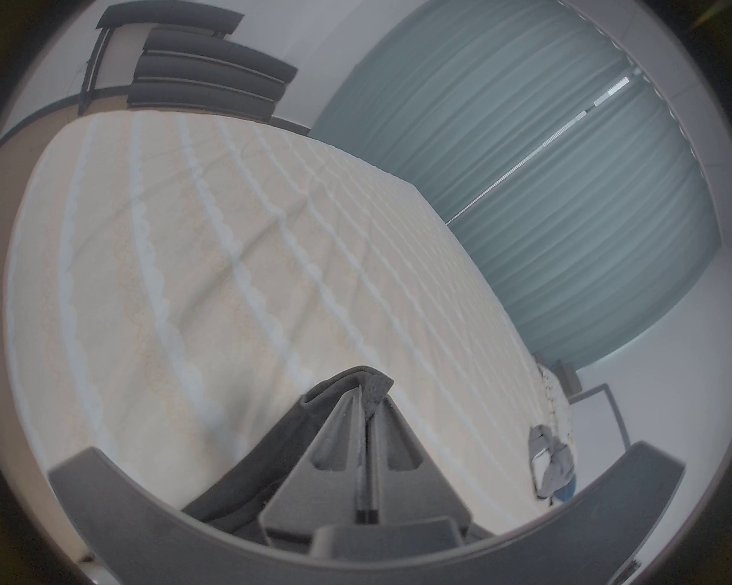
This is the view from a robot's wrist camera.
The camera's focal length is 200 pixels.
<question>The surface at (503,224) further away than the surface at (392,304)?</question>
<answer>yes</answer>
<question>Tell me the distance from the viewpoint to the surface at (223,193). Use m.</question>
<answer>approximately 0.191 metres</answer>
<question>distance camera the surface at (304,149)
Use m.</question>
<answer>approximately 0.398 metres</answer>
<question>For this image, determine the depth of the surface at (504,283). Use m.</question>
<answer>approximately 1.231 metres</answer>
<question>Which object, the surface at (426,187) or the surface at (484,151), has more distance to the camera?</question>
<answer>the surface at (426,187)</answer>
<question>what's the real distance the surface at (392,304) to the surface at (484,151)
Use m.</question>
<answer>approximately 1.390 metres</answer>
